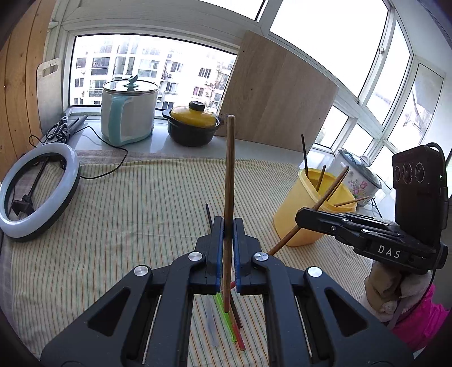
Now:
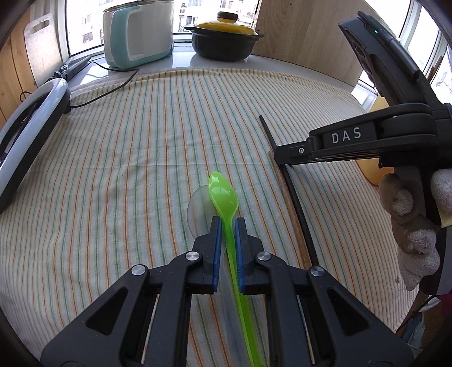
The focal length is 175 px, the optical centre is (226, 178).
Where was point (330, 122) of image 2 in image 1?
[263, 201]
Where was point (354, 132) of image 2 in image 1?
moved
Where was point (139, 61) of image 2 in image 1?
[127, 141]
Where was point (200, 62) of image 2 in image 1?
[172, 146]
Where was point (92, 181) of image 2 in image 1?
[105, 237]
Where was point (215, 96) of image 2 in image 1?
[179, 186]
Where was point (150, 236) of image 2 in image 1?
hidden
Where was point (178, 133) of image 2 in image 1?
[155, 215]
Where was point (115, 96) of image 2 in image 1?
[112, 176]
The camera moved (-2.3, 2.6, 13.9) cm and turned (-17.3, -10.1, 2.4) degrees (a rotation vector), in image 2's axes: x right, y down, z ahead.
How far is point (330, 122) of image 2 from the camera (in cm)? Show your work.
Same point in image 1: (263, 201)
Lens distortion: too large to triangulate
Estimated depth ≈ 25.9 cm
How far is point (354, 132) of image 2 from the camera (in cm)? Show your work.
Same point in image 1: it moved, so can't triangulate
Estimated depth ≈ 7.0 cm
